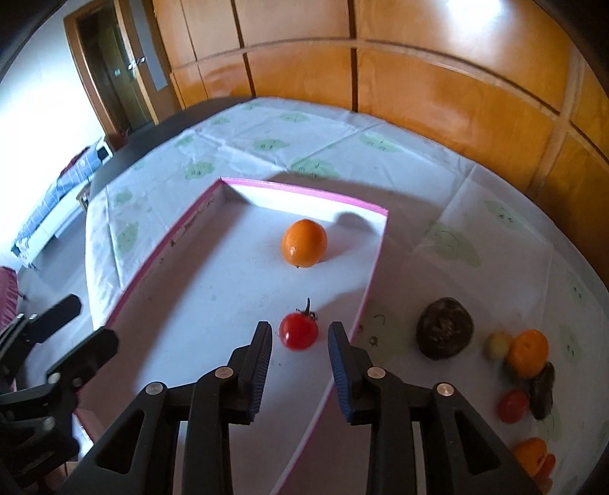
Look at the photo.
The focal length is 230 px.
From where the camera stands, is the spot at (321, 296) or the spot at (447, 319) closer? the spot at (447, 319)
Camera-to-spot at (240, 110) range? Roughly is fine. around 47 cm
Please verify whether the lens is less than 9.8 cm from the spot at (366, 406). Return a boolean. true
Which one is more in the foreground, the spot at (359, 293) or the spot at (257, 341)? the spot at (257, 341)
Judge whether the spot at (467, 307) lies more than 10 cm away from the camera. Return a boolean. true
